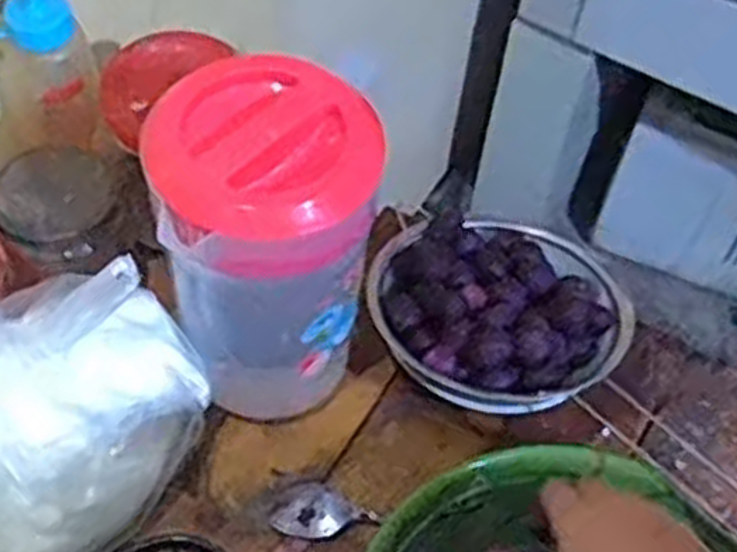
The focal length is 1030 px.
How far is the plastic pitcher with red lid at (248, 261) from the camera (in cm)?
62.4
